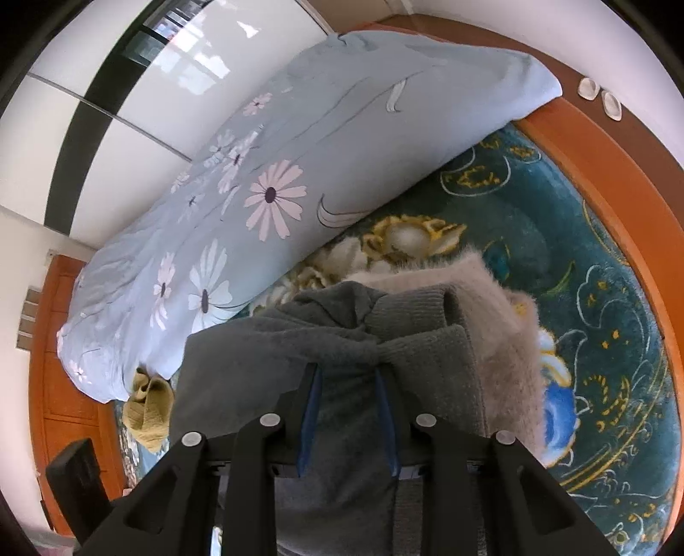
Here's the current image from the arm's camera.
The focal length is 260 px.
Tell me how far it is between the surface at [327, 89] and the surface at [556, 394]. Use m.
It's about 0.65 meters.
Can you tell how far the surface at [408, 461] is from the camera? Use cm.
It's 6 centimeters away.
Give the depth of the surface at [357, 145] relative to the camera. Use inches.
About 13 inches.
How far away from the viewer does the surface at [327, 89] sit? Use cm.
I'd estimate 43 centimeters.
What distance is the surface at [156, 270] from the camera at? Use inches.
I'd say 27 inches.
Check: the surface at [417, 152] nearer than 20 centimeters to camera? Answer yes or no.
No
